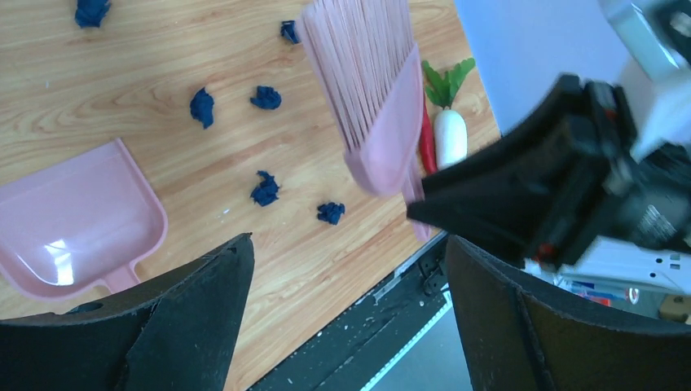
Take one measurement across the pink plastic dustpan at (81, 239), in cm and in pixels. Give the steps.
Physical span ≈ 12.8 cm
Edge pixels: (52, 166), (99, 283)
Span in the image = √((99 - 52)² + (283 - 166)²) = 126 px
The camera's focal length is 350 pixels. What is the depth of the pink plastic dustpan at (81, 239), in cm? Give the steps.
Distance = focal length · physical span / span in the image = 350 · 12.8 / 126 = 35.6 cm
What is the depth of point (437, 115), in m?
0.654
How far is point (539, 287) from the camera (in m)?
0.094
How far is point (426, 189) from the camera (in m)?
0.257
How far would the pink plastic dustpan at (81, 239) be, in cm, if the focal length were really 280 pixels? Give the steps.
Distance = focal length · physical span / span in the image = 280 · 12.8 / 126 = 28.4 cm
